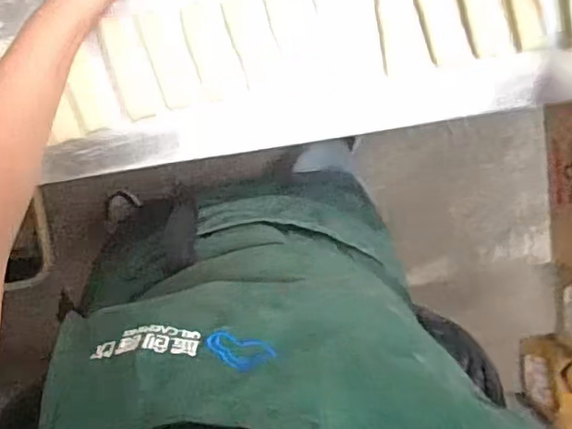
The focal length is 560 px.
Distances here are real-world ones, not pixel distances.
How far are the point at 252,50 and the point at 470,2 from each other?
8.48 inches

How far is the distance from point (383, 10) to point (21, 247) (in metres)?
0.567

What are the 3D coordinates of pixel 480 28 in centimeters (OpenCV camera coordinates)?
(18.5, -18.3, 55.8)

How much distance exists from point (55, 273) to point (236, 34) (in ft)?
1.505

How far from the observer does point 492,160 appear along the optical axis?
1.426 meters

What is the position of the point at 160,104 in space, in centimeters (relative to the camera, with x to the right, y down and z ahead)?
(-12.3, -10.8, 52.1)

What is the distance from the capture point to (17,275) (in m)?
0.740

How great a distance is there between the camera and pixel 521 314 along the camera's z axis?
5.827 feet

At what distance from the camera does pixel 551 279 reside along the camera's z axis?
5.512ft

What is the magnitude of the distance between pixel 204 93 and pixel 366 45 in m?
0.165

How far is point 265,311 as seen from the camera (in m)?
0.293

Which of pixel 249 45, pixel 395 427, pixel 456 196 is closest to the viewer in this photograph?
pixel 395 427

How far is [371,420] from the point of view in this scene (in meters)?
0.241

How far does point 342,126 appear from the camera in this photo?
1.869ft

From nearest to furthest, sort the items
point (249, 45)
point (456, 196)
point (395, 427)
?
point (395, 427) → point (249, 45) → point (456, 196)

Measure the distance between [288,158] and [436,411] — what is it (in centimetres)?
88.0

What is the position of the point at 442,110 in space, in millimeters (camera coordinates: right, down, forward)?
(149, -106, 571)

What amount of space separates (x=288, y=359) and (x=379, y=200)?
4.013 ft

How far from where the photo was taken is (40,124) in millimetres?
364

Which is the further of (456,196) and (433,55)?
(456,196)

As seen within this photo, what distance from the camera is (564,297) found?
1.643 metres
